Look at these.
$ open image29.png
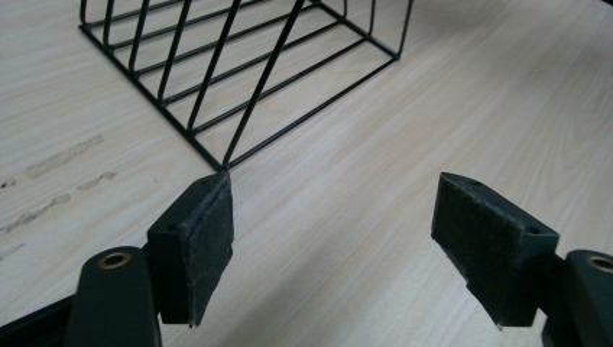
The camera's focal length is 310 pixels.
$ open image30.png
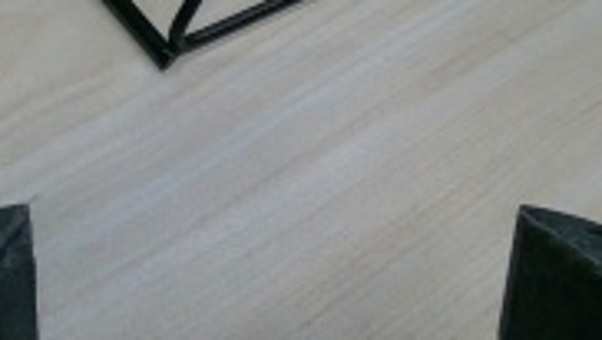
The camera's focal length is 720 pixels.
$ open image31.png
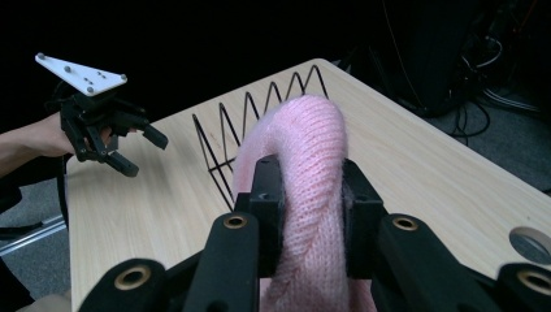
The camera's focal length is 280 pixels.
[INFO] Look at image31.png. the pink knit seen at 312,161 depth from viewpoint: 8.7 centimeters
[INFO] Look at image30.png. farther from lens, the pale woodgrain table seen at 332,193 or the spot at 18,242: the pale woodgrain table seen at 332,193
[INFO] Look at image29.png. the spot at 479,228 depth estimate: 7.4 centimeters
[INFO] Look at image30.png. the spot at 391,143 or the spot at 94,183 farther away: the spot at 391,143
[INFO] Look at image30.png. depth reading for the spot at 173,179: 14.6 centimeters
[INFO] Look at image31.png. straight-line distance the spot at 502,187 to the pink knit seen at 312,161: 44.8 centimeters
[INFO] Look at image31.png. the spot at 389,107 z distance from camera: 55.1 centimeters
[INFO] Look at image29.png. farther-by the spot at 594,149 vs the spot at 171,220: 19.2 centimeters
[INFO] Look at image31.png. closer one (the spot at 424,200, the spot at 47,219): the spot at 424,200
